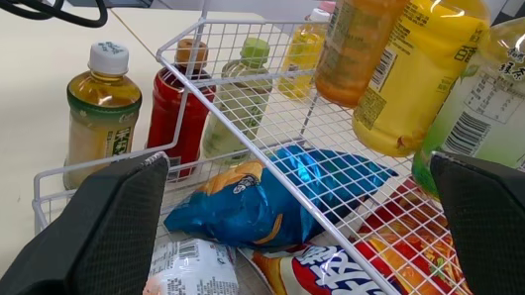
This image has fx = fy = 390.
Operator: Is the breadth of the green-capped bottle near (103, 97) smaller than 10 cm? Return a boolean.
Robot: True
Operator: Give me the direct distance from the red bottle near (166, 87) to the green-capped bottle near (103, 97). Measure in centimetres. A rough figure will do.
Robot: Looks like 6 cm.
Operator: what length is the green-capped bottle near (103, 97)
Measure in centimetres. A rough figure will do.
Robot: It measures roughly 10 cm.
